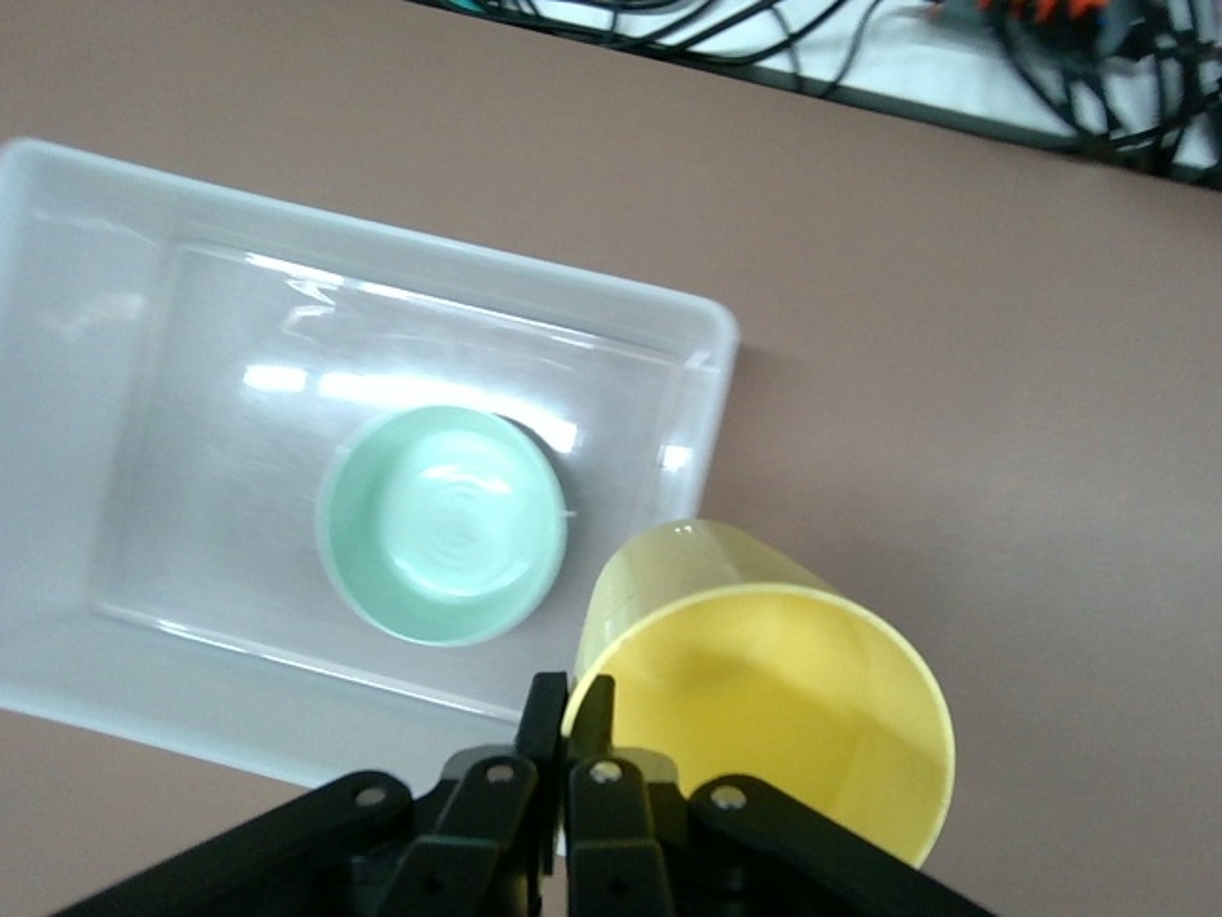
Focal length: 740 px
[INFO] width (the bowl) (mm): 135
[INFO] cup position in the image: (x=764, y=711)
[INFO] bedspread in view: no
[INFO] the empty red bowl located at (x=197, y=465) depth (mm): empty red bowl not found
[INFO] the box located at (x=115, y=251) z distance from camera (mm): 379
